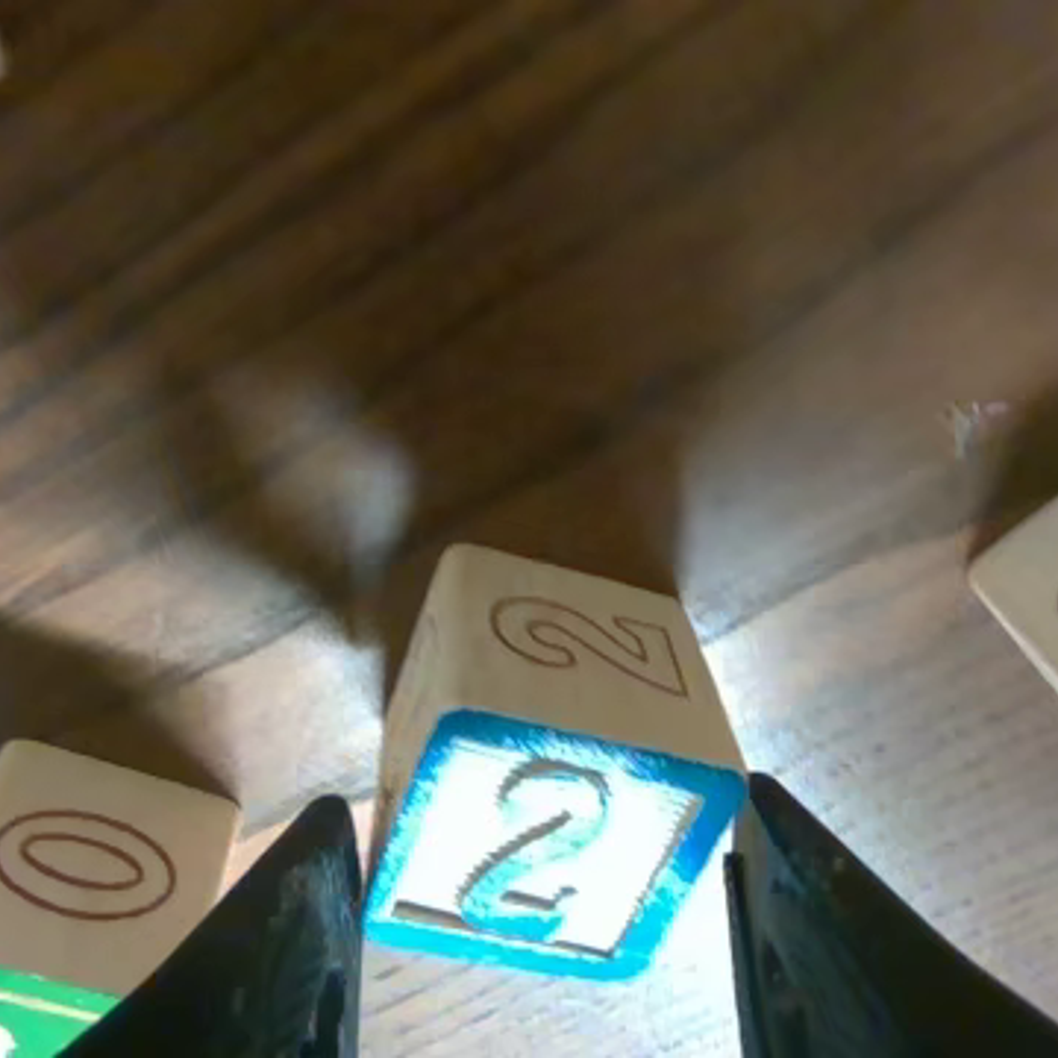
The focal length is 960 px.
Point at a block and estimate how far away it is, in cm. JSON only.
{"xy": [562, 753], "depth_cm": 8.5}
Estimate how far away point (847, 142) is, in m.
0.091
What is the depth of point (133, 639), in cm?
11.1
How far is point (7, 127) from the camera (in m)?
0.087
